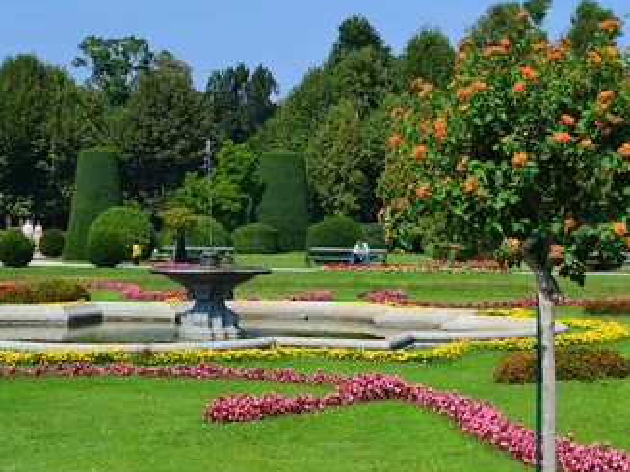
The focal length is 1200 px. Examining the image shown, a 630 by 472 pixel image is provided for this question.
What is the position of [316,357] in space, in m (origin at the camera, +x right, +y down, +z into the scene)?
(0.02, 1.58, 15.55)

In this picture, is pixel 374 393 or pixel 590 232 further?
pixel 374 393

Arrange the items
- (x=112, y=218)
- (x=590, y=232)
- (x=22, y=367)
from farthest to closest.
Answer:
1. (x=112, y=218)
2. (x=22, y=367)
3. (x=590, y=232)

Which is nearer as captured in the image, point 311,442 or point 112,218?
point 311,442

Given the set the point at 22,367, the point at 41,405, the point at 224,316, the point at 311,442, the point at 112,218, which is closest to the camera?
the point at 311,442

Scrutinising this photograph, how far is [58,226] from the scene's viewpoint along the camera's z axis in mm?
64910

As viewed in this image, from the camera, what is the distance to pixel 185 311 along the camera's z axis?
63.7ft

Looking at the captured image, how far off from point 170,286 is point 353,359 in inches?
539

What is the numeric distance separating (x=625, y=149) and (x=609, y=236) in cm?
49

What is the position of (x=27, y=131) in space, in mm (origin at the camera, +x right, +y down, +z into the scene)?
(-14922, -5404, 62446)

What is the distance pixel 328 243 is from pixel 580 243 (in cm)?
3777

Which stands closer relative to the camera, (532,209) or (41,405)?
(532,209)

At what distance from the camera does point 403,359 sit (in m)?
15.3

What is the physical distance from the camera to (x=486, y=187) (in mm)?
6173

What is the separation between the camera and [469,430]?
10513 mm

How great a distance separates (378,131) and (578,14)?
39.9 ft

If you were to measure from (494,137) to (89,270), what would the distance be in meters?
27.9

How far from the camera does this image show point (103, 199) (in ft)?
154

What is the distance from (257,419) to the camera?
448 inches

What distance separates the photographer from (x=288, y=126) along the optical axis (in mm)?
68078

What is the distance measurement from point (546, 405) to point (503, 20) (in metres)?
54.8

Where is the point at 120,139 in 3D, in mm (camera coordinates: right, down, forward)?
(-10429, -5159, 64375)

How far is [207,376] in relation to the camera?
14103 mm
